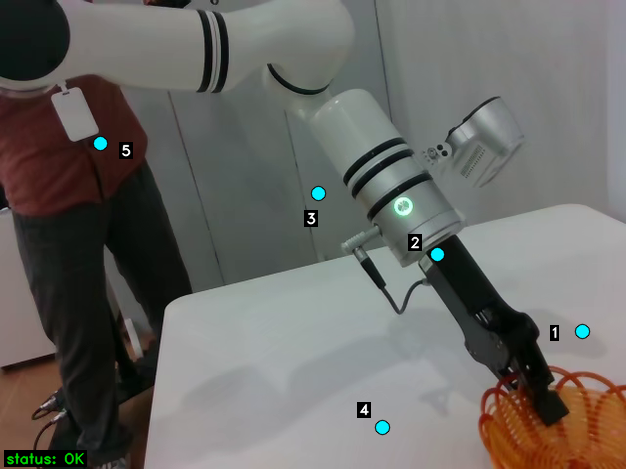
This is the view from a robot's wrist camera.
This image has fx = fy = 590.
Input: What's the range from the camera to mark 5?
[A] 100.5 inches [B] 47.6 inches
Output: [B] 47.6 inches
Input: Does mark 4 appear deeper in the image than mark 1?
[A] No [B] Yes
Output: [A] No
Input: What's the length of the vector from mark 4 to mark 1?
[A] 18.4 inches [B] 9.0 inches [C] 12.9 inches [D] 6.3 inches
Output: [B] 9.0 inches
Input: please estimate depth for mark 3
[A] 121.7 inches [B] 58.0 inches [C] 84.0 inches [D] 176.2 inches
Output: [C] 84.0 inches
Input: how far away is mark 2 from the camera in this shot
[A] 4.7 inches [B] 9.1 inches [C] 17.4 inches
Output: [C] 17.4 inches
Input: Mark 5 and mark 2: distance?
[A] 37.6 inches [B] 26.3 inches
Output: [A] 37.6 inches
